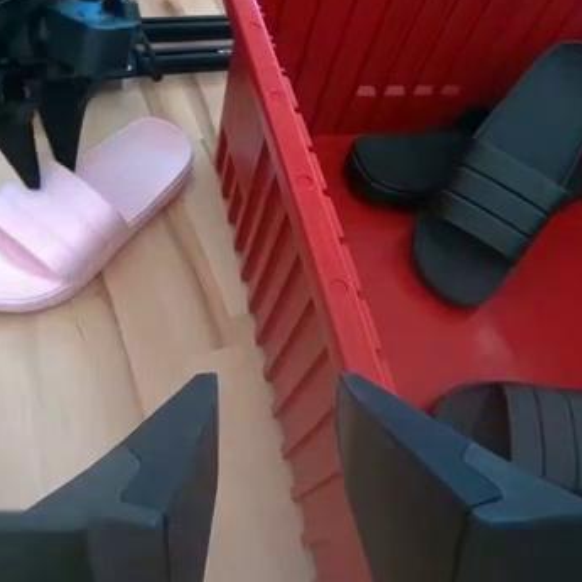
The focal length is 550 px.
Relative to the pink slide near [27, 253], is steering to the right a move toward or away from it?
away from
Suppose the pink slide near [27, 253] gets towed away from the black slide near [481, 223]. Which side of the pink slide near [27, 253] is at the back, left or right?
right
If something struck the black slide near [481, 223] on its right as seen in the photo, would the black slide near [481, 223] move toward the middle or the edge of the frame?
the middle
